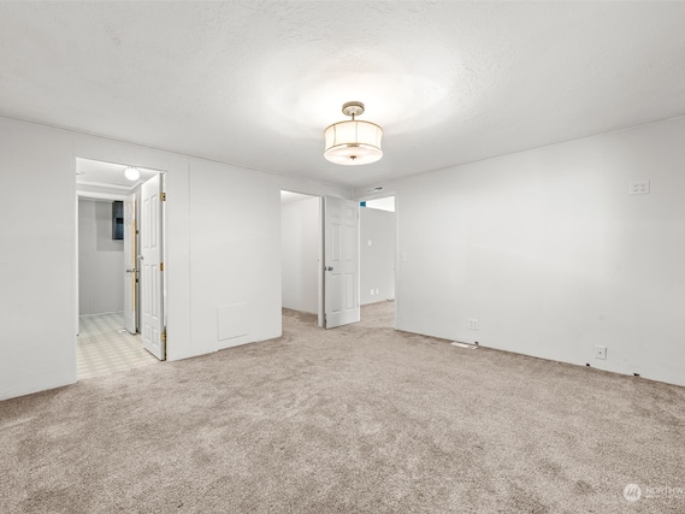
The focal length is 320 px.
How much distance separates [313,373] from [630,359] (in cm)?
315

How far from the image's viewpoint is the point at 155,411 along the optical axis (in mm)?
2429

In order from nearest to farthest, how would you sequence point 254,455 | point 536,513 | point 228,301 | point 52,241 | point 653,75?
point 536,513 < point 254,455 < point 653,75 < point 52,241 < point 228,301

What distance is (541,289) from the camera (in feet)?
12.6

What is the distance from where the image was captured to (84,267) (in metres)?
6.14

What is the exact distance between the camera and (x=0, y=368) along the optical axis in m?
2.56

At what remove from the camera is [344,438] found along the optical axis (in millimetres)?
2091

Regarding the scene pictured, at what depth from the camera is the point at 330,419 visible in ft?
7.65

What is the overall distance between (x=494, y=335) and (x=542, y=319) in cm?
60

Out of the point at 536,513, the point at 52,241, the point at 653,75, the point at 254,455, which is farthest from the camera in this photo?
the point at 52,241

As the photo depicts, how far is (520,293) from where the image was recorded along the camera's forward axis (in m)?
4.00

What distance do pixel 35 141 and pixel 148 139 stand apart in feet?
3.00

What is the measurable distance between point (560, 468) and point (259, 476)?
1.68 metres

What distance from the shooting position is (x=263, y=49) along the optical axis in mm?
1883

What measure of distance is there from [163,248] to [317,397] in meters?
2.49

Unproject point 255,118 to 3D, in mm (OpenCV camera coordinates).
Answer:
(-787, -1246, 2823)

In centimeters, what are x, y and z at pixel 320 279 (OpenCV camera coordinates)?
(-38, 38, 527)

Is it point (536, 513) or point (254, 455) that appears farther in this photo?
point (254, 455)

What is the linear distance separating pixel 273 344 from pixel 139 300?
7.54 ft

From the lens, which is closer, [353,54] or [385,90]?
[353,54]

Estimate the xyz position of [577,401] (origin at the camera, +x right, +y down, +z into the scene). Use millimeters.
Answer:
(1920, 1187, 2713)

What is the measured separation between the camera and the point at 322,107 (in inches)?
104

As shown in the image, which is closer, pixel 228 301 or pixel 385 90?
pixel 385 90
